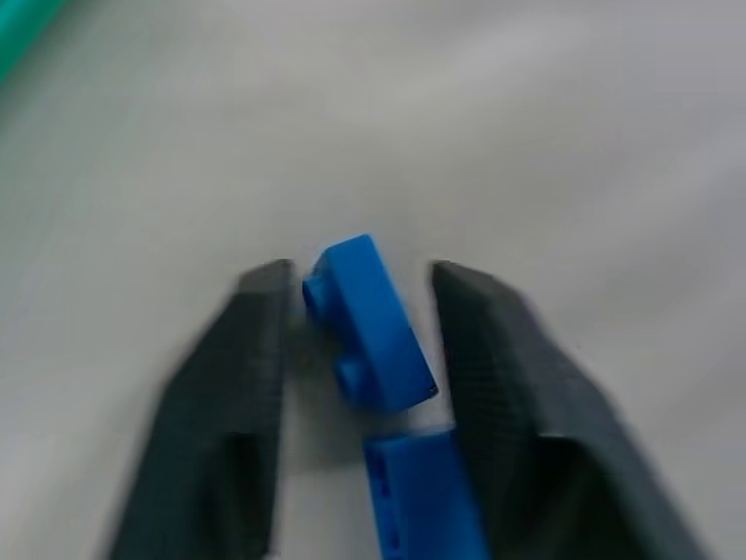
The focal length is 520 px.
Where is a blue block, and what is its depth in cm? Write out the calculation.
Pixel: (383, 374)
Edge pixels: (329, 249), (399, 410)
Span in pixels = sqrt((399 - 329)^2 + (410 - 249)^2) = 176 px
Real span: about 3.0 cm
Distance = focal length * real span / span in pixels = 520 * 3.0 / 176 = 8.9 cm
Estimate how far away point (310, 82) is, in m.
0.125
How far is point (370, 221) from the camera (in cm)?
11.7
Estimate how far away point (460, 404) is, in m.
0.081
